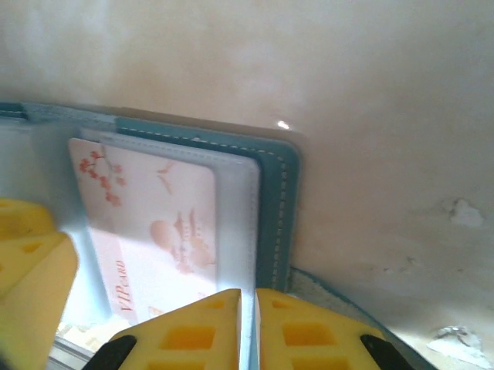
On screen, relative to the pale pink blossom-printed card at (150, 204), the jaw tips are lower.
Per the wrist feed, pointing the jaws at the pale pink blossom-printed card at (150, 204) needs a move up.
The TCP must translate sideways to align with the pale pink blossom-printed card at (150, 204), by 3.1 centimetres to the left.
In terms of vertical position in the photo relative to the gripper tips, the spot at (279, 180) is further up.
